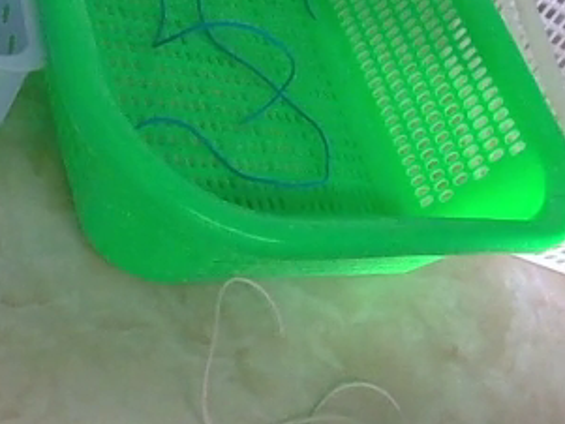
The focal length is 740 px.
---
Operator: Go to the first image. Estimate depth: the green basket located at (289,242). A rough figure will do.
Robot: 240mm
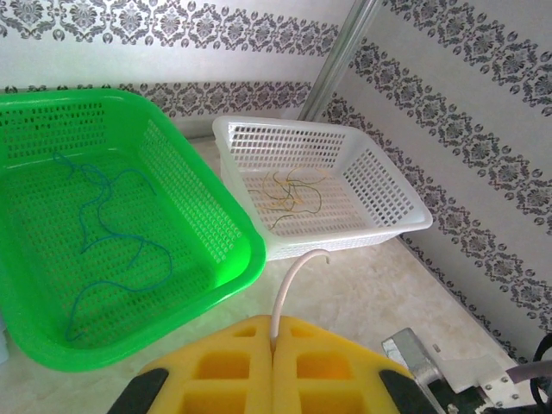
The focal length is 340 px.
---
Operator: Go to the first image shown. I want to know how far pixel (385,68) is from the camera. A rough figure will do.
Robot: 458mm
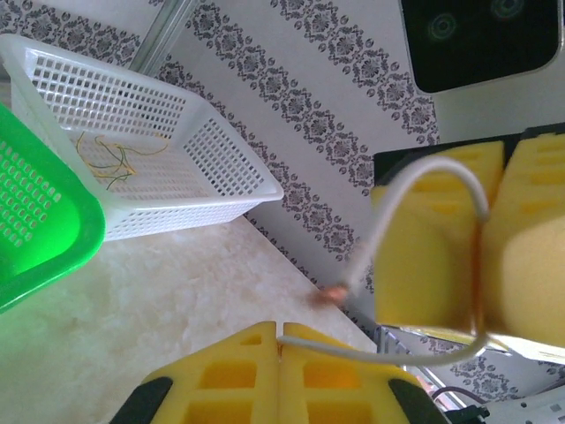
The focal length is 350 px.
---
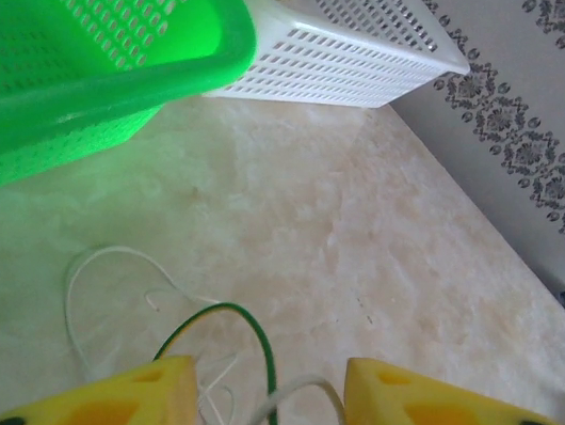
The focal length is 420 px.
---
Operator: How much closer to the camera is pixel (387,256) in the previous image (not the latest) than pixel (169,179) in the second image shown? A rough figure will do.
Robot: 444mm
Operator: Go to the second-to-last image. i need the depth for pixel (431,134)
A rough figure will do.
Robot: 596mm
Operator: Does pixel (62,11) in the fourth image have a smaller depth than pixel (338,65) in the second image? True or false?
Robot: true
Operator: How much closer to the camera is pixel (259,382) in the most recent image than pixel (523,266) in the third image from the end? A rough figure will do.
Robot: 376mm
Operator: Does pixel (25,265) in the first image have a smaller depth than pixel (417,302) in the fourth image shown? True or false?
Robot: true
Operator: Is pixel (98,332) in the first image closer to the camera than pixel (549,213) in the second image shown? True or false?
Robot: true
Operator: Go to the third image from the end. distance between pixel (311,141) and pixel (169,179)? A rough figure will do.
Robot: 295mm
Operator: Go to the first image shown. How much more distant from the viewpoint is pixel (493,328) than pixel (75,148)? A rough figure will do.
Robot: 142mm
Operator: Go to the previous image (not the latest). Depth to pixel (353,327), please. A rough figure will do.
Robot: 640mm
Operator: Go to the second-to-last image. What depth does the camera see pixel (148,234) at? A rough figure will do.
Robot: 444mm
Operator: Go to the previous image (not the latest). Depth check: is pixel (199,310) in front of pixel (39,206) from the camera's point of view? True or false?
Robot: false
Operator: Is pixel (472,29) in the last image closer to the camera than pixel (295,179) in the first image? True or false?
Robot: false
